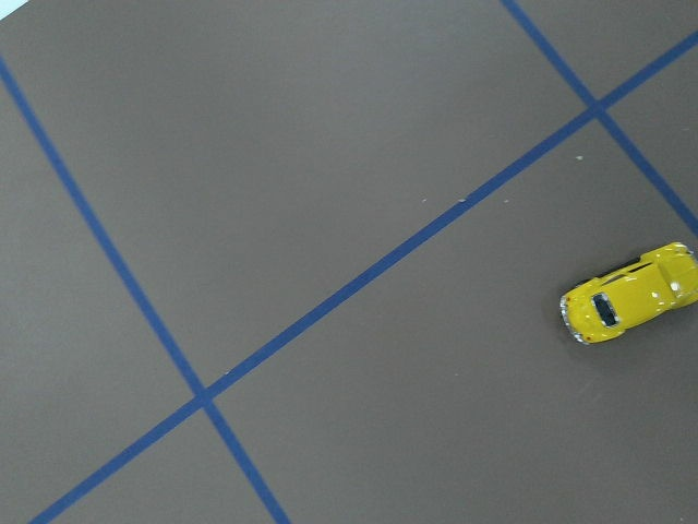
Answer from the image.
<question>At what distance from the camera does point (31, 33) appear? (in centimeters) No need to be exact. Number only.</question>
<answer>46</answer>
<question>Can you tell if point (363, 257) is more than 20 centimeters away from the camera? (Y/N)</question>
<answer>Y</answer>
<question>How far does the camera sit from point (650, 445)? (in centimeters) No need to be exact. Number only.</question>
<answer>39</answer>
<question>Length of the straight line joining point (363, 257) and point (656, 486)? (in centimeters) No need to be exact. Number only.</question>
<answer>29</answer>
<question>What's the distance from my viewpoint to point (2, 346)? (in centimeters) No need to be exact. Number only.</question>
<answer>43</answer>
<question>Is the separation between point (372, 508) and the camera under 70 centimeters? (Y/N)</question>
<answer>Y</answer>
